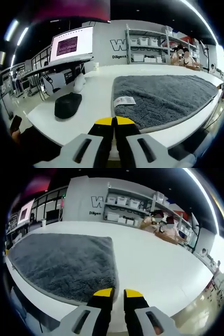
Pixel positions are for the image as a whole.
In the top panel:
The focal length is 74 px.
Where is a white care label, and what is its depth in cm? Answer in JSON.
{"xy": [124, 101], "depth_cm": 16.9}
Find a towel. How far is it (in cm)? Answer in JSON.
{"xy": [164, 96], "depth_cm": 17.0}
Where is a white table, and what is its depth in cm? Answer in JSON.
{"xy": [96, 89], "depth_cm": 27.1}
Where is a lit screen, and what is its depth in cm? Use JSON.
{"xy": [71, 44], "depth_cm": 38.1}
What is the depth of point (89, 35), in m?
0.389
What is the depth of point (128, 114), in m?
0.130
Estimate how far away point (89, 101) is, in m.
0.191
